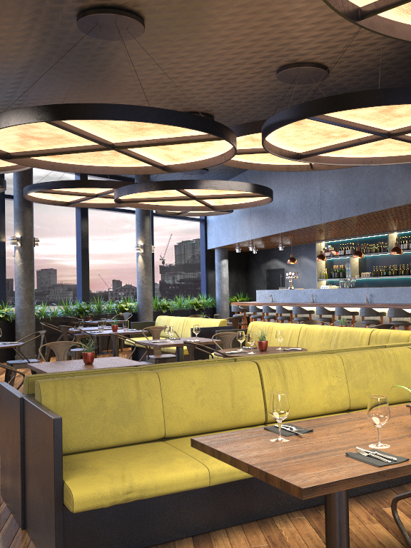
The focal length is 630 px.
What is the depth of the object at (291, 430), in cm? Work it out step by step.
Edges: (264, 429), (313, 431)
Physical span: about 22.6 cm
Span in the image = sqrt((313 - 264)^2 + (431 - 429)^2) = 49 px
Depth = focal length * physical span / span in the image = 630 * 22.6 / 49 = 290.6 cm
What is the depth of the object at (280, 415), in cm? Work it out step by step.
Edges: (280, 392), (280, 442)
Physical span: about 21.9 cm
Span in the image = 442 - 392 = 50 px
Depth = focal length * physical span / span in the image = 630 * 21.9 / 50 = 275.9 cm
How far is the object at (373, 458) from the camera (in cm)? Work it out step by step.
Edges: (346, 452), (408, 459)
Physical span: about 24.1 cm
Span in the image = sqrt((408 - 346)^2 + (459 - 452)^2) = 62 px
Depth = focal length * physical span / span in the image = 630 * 24.1 / 62 = 244.9 cm
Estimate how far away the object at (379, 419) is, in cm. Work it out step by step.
Edges: (378, 395), (378, 449)
Physical span: about 22.3 cm
Span in the image = 449 - 395 = 54 px
Depth = focal length * physical span / span in the image = 630 * 22.3 / 54 = 260.2 cm
